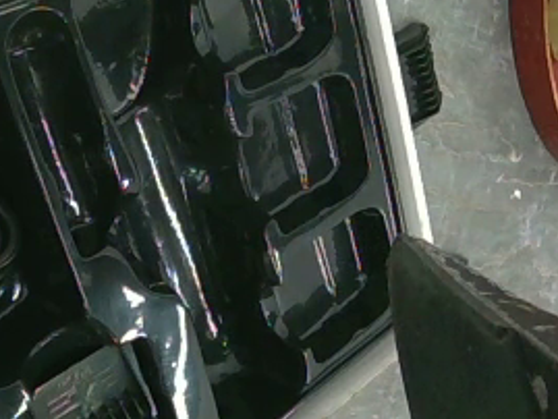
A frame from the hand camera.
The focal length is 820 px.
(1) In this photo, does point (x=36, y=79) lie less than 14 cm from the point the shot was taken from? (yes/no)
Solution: no
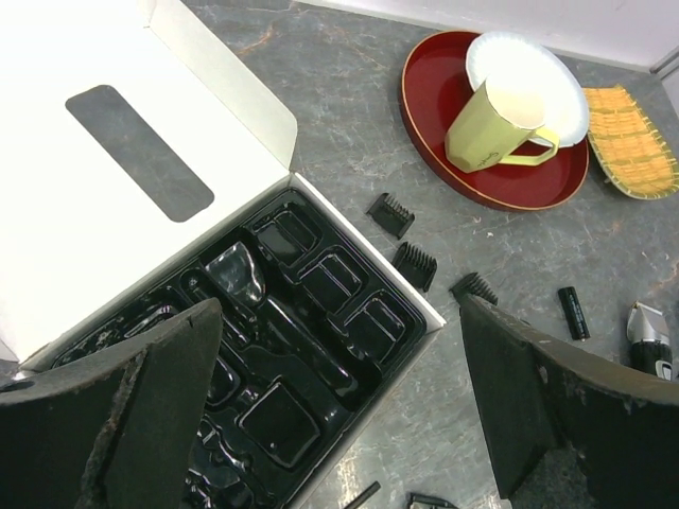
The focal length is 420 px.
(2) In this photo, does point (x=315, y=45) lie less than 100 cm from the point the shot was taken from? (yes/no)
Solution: yes
